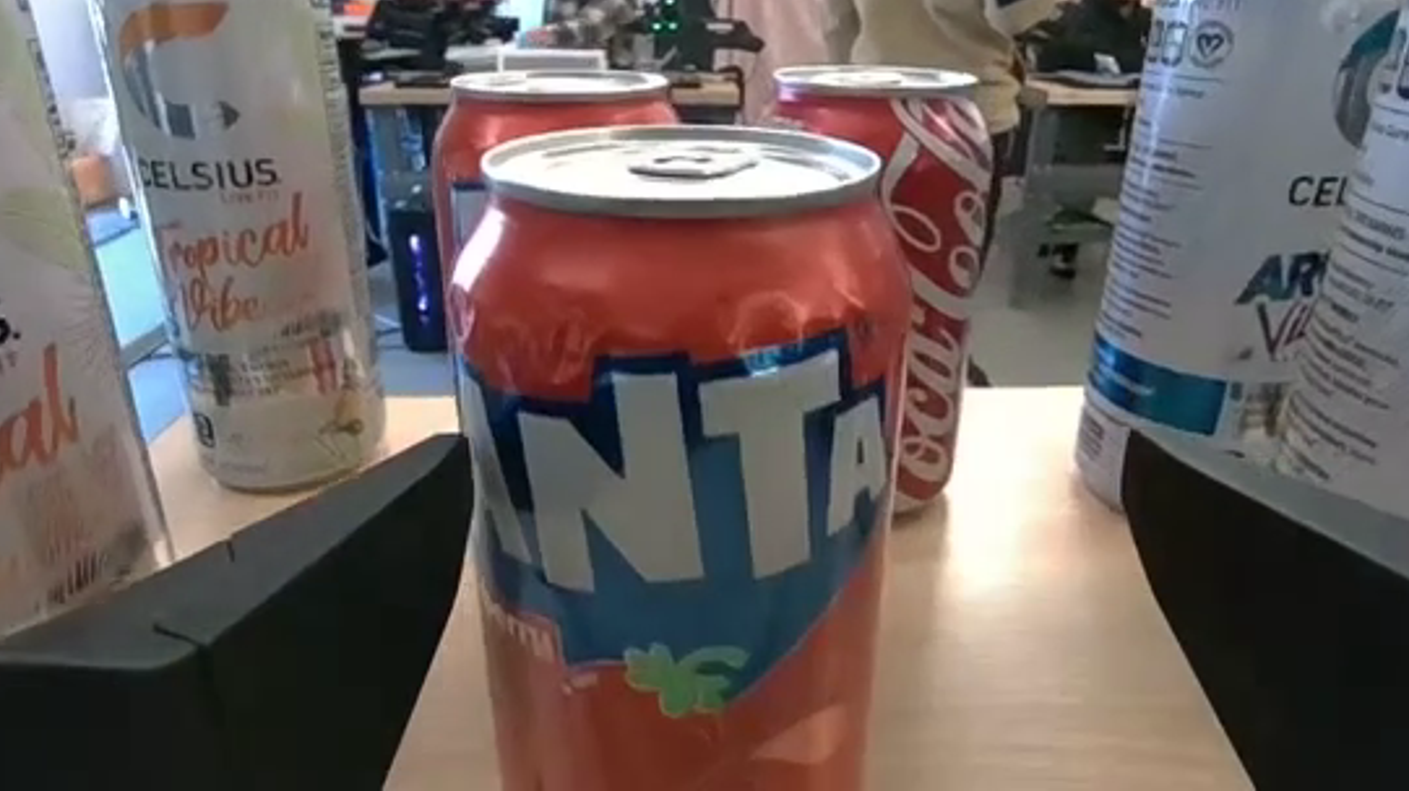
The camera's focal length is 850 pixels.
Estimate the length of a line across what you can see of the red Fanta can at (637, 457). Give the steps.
Actual size ≈ 5.3 cm
Endpoints: (475, 457), (889, 457)
Apparent size = 889 - 475 = 414 px
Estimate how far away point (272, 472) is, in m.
0.254
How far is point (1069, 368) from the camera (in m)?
2.767
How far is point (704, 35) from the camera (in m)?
3.087
